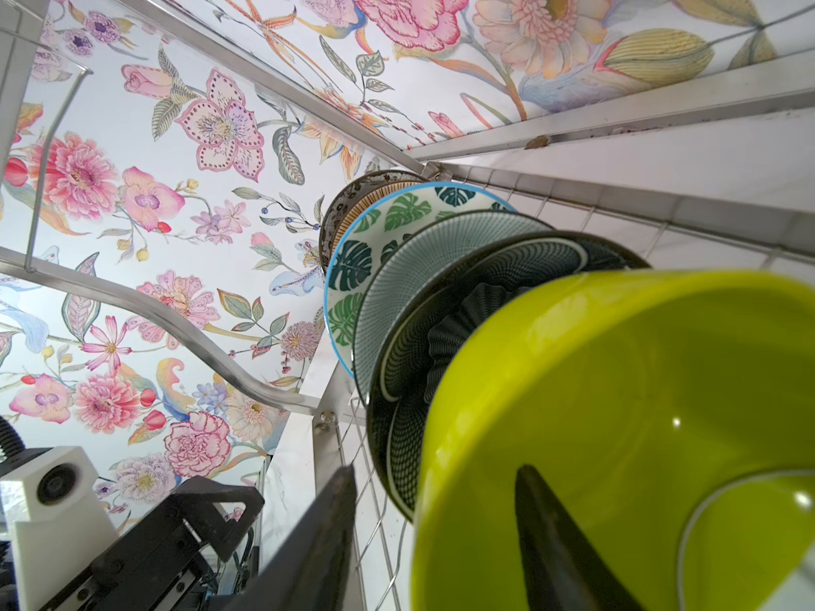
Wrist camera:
- how far ahead of the gripper tips is the leaf-print bowl at pixel (x=428, y=202) along its axis
1. 11 centimeters
2. 2 centimeters
3. 5 centimeters
4. 23 centimeters
- 1. 11 centimeters
- Before approaching the leaf-print bowl at pixel (x=428, y=202), how far must I move horizontally and vertically to be lined up?
1. left by 0 centimeters, then down by 5 centimeters
2. left by 0 centimeters, then up by 5 centimeters
- 2. left by 0 centimeters, then up by 5 centimeters
